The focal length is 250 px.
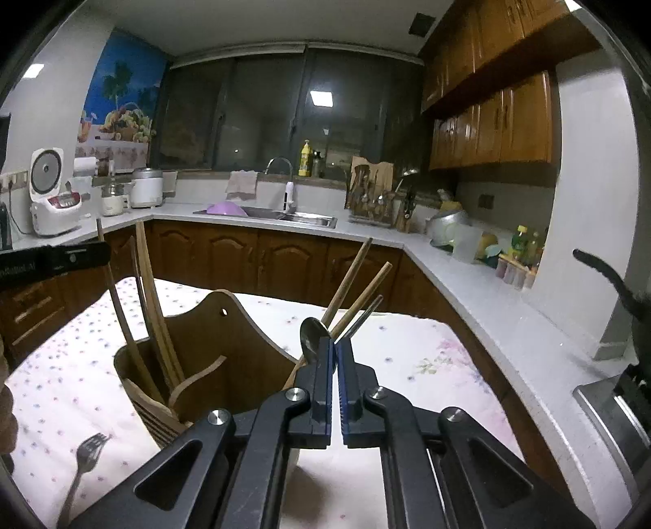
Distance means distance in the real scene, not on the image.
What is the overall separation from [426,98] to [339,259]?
1.347 metres

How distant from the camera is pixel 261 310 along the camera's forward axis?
47.9 cm

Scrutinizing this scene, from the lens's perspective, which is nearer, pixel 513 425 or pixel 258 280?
pixel 513 425

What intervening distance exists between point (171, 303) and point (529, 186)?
147.1cm

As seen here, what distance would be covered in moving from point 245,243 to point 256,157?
916 mm

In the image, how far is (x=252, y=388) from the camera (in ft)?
0.579

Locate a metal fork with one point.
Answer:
[84, 464]

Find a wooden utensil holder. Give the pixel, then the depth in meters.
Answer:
[212,350], 0.177 meters

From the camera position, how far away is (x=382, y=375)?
14.42 inches

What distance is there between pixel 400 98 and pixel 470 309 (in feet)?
5.870

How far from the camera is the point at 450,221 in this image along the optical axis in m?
1.112

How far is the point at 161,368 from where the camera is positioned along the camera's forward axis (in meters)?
0.171

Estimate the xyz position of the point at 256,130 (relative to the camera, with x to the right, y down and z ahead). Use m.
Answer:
(-0.573, -1.159, 1.649)

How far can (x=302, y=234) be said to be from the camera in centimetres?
119.2

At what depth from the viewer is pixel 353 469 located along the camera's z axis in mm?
210

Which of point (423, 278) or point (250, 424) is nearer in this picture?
point (250, 424)

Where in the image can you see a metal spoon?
(313, 336)

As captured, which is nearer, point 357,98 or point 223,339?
point 223,339

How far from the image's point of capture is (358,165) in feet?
4.605

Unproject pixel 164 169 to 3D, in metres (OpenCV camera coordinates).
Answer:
(-1.468, -0.973, 1.712)
